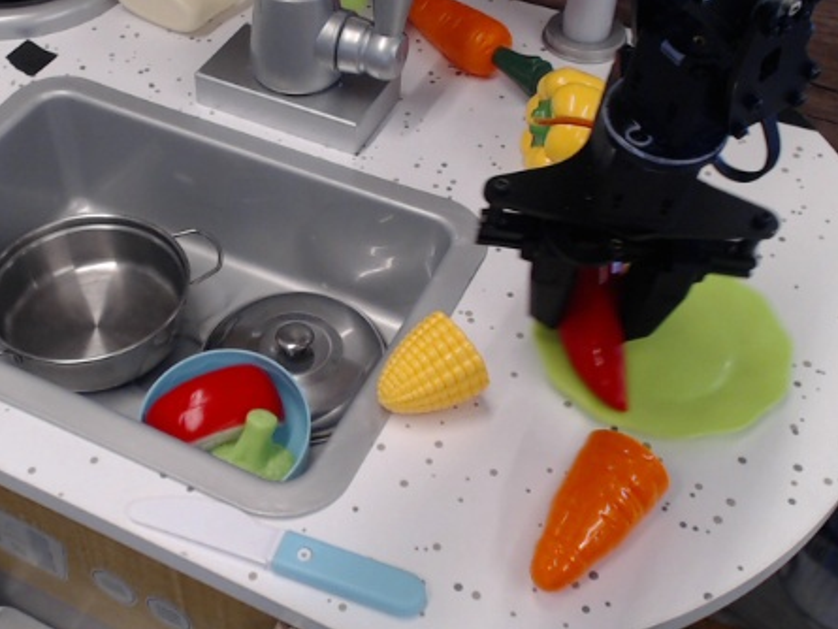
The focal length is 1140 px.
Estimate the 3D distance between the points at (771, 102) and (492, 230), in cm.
10.8
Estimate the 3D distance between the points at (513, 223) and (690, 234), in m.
0.062
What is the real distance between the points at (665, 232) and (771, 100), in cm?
6.5
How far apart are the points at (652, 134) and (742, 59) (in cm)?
4.9
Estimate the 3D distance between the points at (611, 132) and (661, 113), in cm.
1.8
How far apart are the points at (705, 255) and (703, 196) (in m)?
0.022
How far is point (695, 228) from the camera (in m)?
0.397
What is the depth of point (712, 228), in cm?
39.8
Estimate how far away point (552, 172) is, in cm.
40.9
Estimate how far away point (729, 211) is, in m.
0.403
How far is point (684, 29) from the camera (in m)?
0.340
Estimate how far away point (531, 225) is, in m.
0.418
